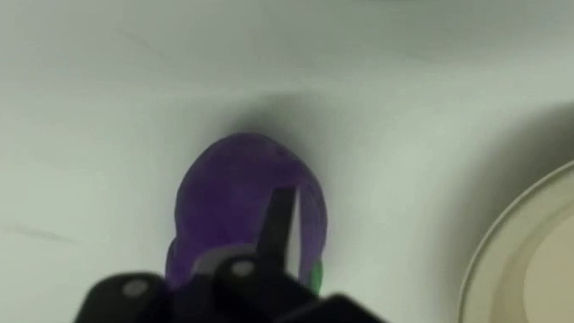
**Question:** Work out how far the purple plush toy near x=233, y=188 is from the camera's viewpoint.
**Answer:** 23.6 centimeters

**Question:** Tell me whether point x=75, y=39 is closer to the camera than point x=264, y=193. Reply YES or NO.
**Answer:** NO

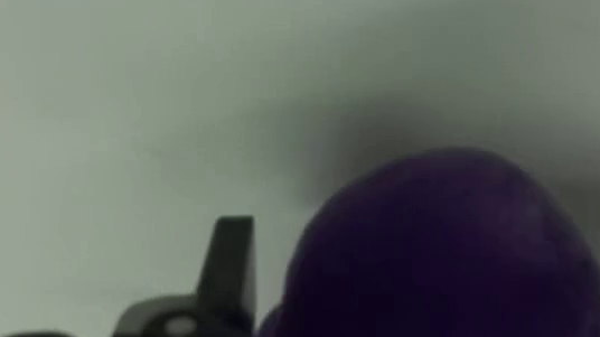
**Question:** Work out how far the purple plush toy near x=451, y=289 is from the camera's viewpoint.
**Answer:** 14.0 centimeters

**Question:** Tell me whether point x=538, y=330 is closer to the camera than point x=453, y=118. Reply YES or NO.
**Answer:** YES

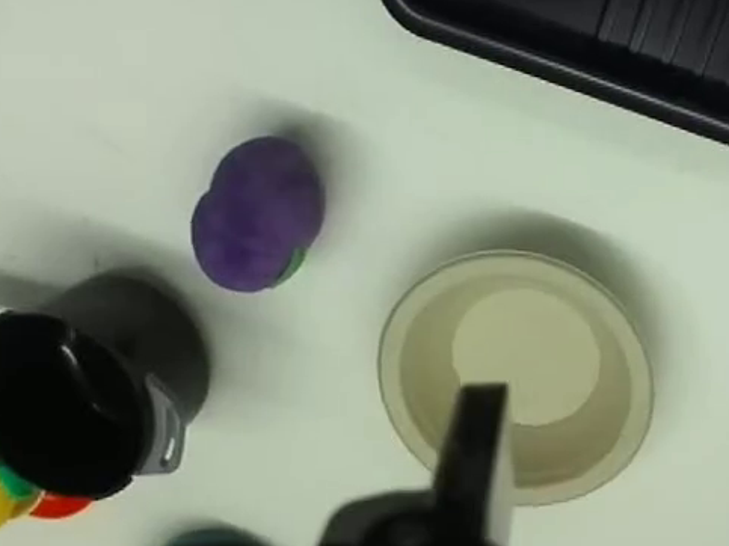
**Question:** Work out how far the purple plush toy near x=258, y=210 is from the camera's viewpoint.
**Answer:** 59.3 centimeters

**Question:** Tell me whether point x=604, y=234 is closer to the camera than point x=145, y=242. Reply YES or NO.
**Answer:** YES

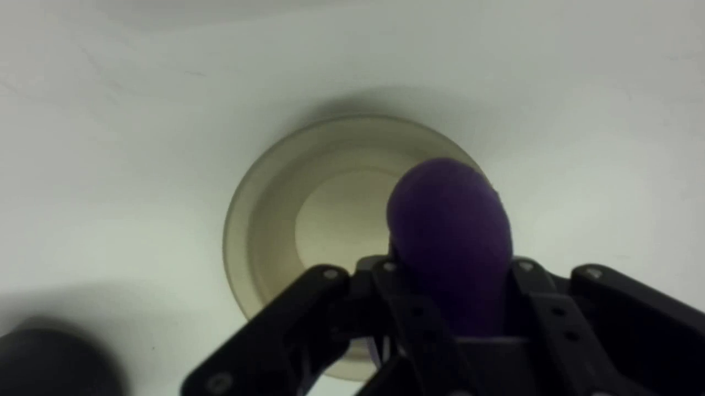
**Question:** Work out how far point x=634, y=68 is from the camera's viewpoint.
**Answer:** 22.9 centimeters

**Question:** Tell me whether the purple toy near x=451, y=231 is closer to the camera than point x=51, y=182. Reply YES or NO.
**Answer:** YES

